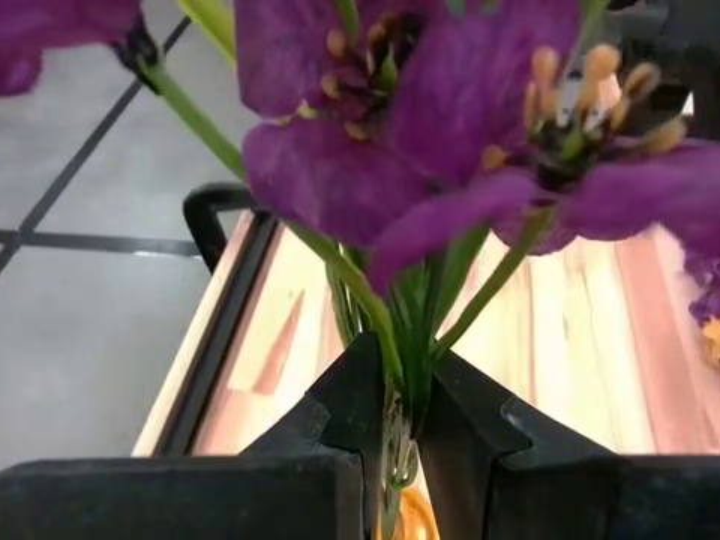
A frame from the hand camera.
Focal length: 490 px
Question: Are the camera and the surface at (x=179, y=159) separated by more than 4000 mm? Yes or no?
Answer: No

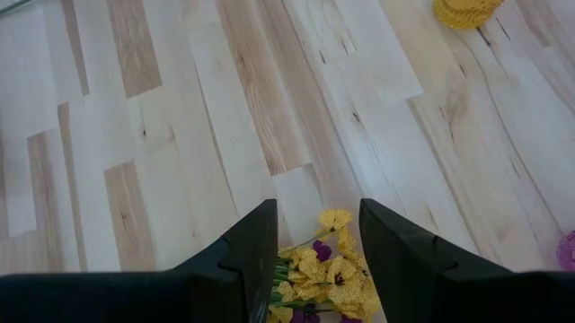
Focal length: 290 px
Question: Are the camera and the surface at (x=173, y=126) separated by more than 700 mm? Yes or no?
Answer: No

